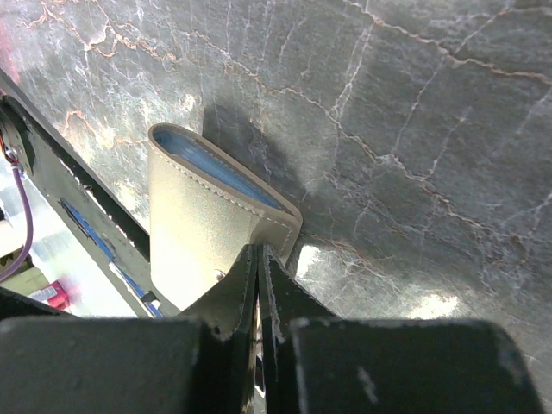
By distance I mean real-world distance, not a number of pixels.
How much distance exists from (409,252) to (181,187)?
3.60 inches

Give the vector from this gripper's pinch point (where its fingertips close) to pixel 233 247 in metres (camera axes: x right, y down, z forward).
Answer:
(-0.011, -0.001, 0.005)

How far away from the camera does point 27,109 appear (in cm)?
34.5

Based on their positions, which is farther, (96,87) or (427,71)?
(96,87)

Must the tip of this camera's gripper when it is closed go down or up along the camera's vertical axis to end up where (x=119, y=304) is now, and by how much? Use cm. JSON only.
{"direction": "down", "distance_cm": 9.0}

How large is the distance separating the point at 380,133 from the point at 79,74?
20.3 centimetres

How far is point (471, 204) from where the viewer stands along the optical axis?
0.095m

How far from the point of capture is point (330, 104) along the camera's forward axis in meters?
0.111

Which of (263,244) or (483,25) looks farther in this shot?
(263,244)

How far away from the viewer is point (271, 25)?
0.370ft

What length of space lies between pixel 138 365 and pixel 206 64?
0.426 feet

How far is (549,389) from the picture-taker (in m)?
0.103

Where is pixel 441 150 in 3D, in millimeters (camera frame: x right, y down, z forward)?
(41, -14, 94)

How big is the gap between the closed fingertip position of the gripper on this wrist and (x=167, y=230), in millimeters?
55

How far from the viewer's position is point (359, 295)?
5.44 inches

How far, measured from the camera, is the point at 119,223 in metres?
0.300

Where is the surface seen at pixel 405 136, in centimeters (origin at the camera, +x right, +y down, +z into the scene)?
(3.4, -1.8, 9.9)

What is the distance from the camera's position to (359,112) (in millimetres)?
105

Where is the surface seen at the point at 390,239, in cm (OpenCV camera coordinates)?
(3.5, 1.0, 11.7)

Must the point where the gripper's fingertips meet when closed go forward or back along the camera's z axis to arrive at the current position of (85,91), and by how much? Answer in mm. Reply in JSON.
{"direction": "forward", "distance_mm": 82}

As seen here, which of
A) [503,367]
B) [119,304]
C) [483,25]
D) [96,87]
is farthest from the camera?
[119,304]

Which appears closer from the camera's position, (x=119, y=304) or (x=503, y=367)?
(x=503, y=367)

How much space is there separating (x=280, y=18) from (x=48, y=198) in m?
0.412

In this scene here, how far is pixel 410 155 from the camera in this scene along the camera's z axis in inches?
3.96

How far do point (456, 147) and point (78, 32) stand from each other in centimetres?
20.6

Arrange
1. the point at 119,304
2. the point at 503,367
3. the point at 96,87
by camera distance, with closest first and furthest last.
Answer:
1. the point at 503,367
2. the point at 96,87
3. the point at 119,304
